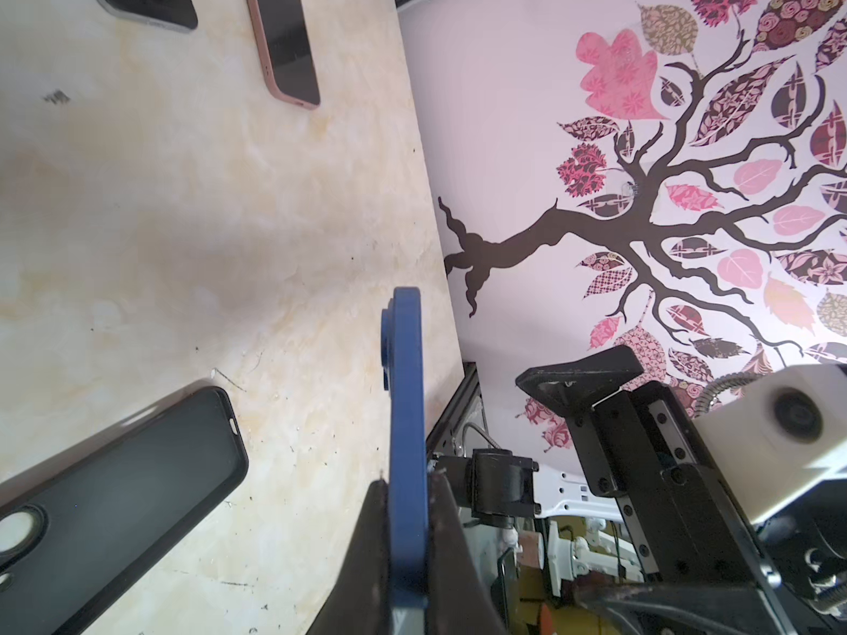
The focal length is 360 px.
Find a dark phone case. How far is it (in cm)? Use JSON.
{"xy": [124, 503], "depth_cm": 20.9}
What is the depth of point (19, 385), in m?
0.18
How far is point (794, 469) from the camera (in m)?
0.16
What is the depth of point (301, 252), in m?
0.37
